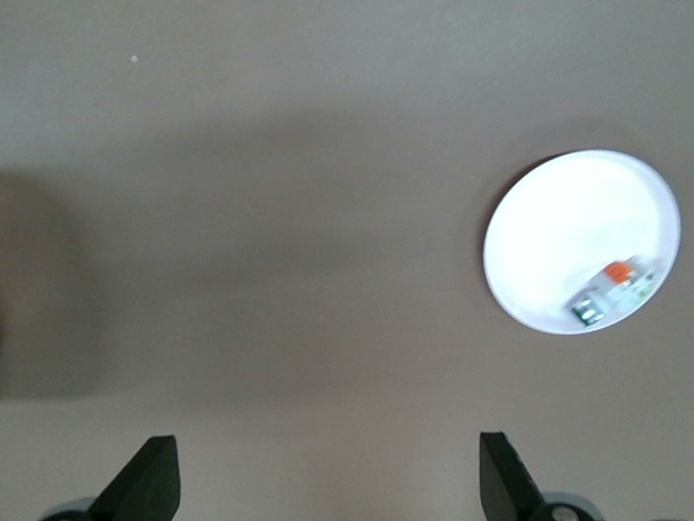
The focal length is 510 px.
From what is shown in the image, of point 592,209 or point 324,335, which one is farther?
point 324,335

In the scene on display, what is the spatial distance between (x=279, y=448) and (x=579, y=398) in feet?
1.14

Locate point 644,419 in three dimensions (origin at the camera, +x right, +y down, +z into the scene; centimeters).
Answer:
(33.9, 18.2, 56.9)

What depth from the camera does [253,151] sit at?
480 millimetres

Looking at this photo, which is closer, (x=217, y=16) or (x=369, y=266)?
(x=217, y=16)

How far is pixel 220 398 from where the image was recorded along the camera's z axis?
22.63 inches

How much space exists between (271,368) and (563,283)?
0.32 metres

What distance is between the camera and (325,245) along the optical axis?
0.51m

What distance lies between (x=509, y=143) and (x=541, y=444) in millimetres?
350

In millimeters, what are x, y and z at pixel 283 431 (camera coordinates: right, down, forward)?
(-72, 196, 588)

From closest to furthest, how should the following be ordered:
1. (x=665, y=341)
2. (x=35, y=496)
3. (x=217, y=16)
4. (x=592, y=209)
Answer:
(x=217, y=16) < (x=592, y=209) < (x=665, y=341) < (x=35, y=496)

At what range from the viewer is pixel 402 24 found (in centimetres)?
43.8

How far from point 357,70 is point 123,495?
407 mm

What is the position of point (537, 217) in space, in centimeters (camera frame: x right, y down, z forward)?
(18.4, -4.2, 48.8)

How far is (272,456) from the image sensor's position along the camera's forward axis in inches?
23.66

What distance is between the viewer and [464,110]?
462mm

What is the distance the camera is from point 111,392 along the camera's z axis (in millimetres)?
576

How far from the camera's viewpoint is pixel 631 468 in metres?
0.59

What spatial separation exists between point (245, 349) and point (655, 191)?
0.44 m

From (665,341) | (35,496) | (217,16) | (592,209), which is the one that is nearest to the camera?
(217,16)

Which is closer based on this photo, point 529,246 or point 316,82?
point 316,82

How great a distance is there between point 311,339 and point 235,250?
0.12 m

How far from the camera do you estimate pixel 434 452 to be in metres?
0.59
